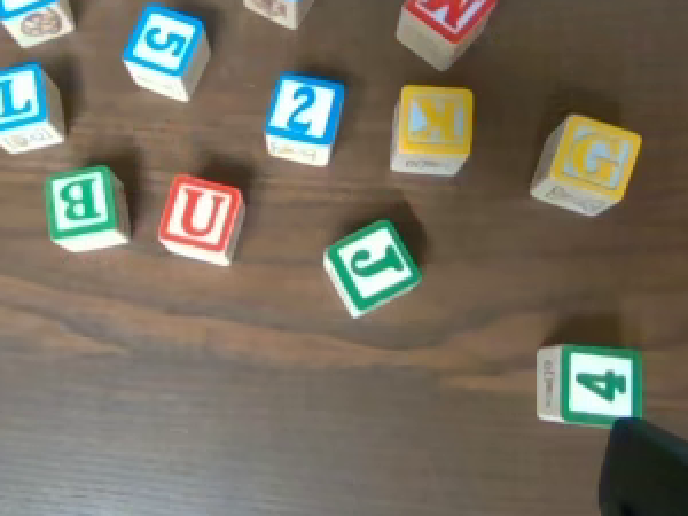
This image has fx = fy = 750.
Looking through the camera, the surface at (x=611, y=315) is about 35.1 centimetres away.
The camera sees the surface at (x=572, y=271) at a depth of 35.4 centimetres.
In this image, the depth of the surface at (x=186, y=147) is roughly 35.3 centimetres.
